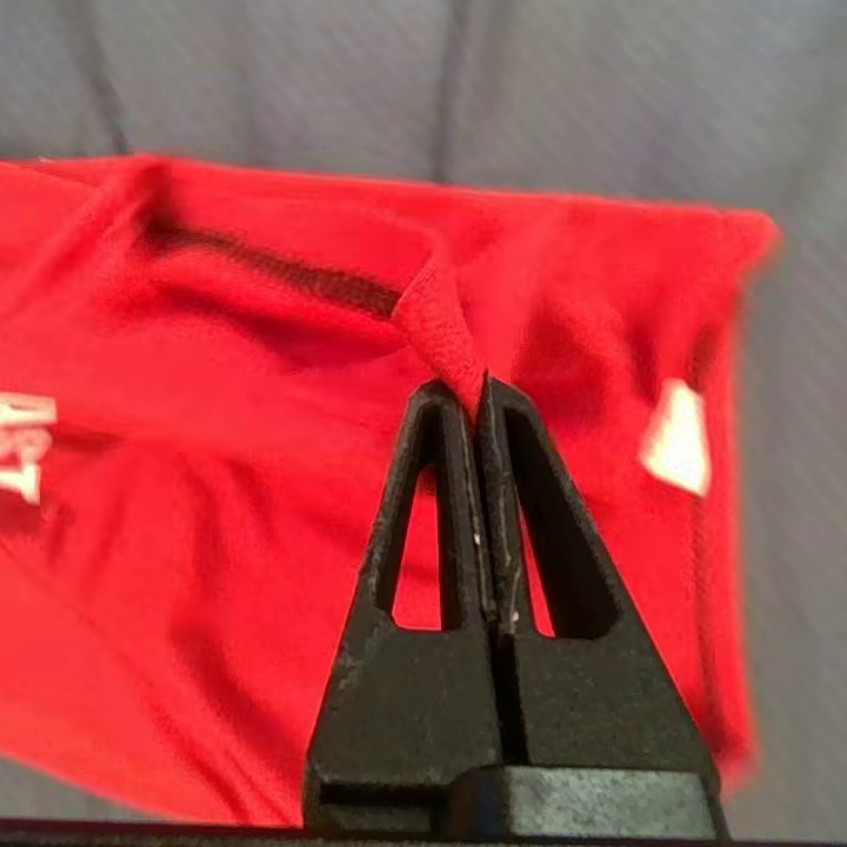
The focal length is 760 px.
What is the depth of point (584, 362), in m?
0.221
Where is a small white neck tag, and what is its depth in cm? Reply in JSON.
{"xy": [678, 440], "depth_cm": 22.5}
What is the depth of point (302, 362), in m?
0.231
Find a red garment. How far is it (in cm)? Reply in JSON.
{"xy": [139, 554], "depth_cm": 23.7}
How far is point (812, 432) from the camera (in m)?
0.226
